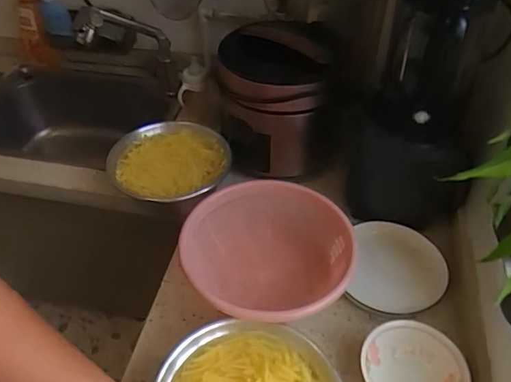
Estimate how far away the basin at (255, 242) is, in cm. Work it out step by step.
Endpoints: (178, 250), (355, 250)
Real span ≈ 31.5 cm
Apparent span = 355 - 178 = 177 px
Focal length ≈ 450 px
Depth = focal length · real span / apparent span = 450 · 31.5 / 177 = 80.1 cm
